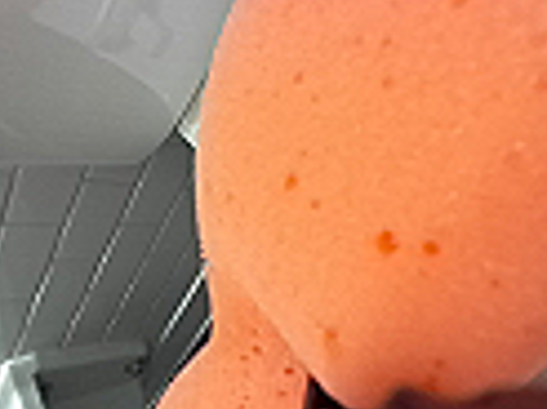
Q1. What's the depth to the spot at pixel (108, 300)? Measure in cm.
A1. 74.3 cm.

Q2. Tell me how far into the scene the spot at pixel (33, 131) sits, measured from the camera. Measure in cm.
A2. Roughly 29.2 cm.

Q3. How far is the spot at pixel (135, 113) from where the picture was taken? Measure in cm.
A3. 31.8 cm.

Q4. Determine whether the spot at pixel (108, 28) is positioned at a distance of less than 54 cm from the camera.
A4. Yes.

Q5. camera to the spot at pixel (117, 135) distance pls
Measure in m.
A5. That's 0.328 m.

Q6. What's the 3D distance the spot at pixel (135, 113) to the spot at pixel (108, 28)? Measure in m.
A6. Straight line: 0.068 m.

